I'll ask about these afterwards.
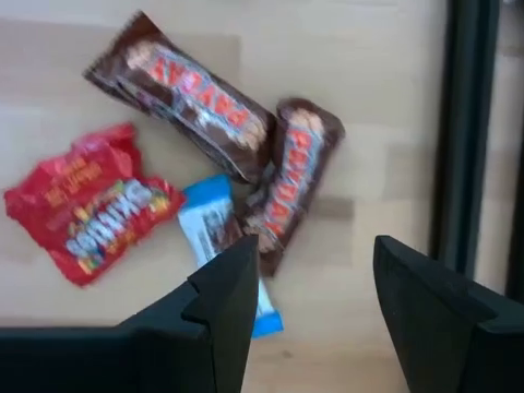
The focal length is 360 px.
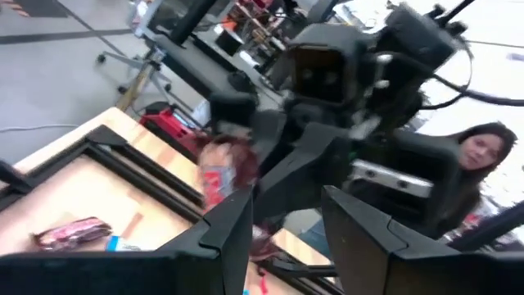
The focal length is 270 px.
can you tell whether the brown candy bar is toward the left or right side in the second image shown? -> left
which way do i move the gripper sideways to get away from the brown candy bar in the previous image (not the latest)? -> right
